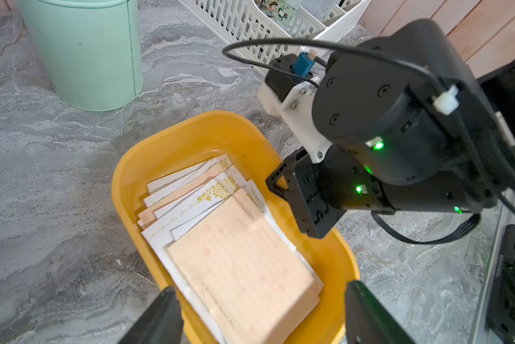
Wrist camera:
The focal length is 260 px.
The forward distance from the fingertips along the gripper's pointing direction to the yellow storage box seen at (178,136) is 0.19 m.
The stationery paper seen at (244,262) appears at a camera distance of 0.28 m.
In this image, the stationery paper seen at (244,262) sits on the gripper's left.
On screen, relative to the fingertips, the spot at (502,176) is higher.
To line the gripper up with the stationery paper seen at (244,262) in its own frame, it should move 0.02 m left and 0.14 m down.
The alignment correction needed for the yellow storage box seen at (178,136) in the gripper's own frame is 0.09 m left and 0.03 m down.
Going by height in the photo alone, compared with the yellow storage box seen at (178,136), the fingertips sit lower.
